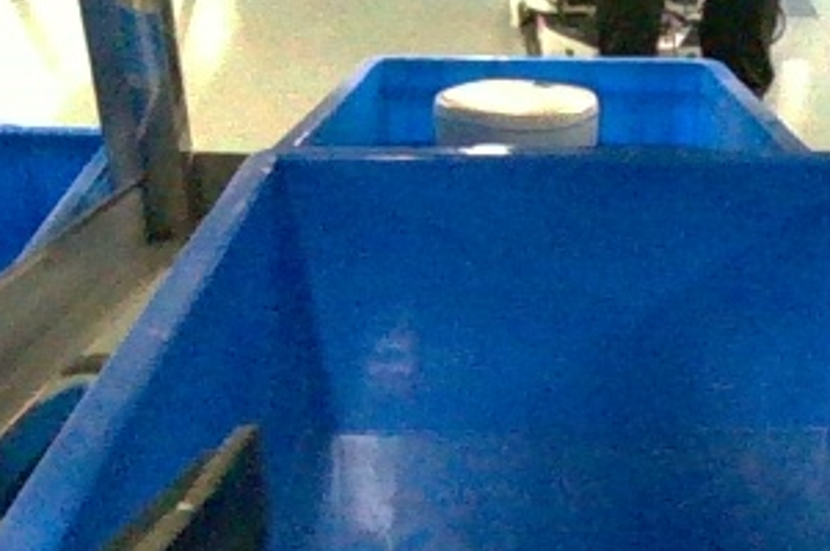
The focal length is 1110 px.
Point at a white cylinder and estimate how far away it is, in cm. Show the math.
Position in the image: (500, 111)
Edges: (437, 114), (596, 114)
Size in the image = 596 - 437 = 159 px
Real size ≈ 13.8 cm
Distance = focal length · real size / size in the image = 1110 · 13.8 / 159 = 96.3 cm
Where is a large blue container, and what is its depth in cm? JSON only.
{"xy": [660, 103], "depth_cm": 105.8}
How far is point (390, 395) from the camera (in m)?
0.646
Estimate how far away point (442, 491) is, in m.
0.600
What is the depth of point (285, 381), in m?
0.570
